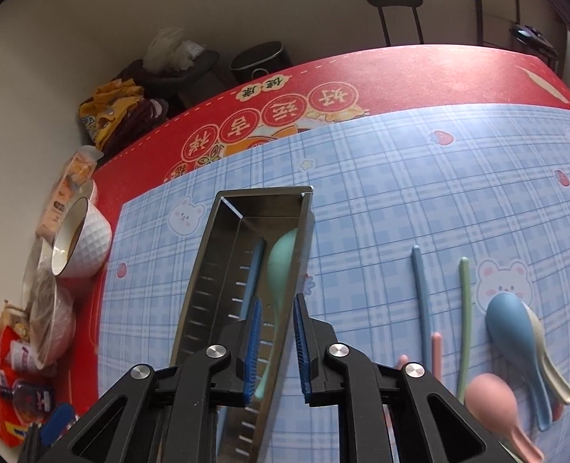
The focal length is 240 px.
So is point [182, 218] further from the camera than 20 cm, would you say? Yes
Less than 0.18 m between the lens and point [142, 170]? No
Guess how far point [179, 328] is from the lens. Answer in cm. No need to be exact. 18
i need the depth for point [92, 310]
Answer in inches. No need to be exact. 12
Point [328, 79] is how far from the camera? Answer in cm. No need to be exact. 33
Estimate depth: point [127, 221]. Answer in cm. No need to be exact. 35
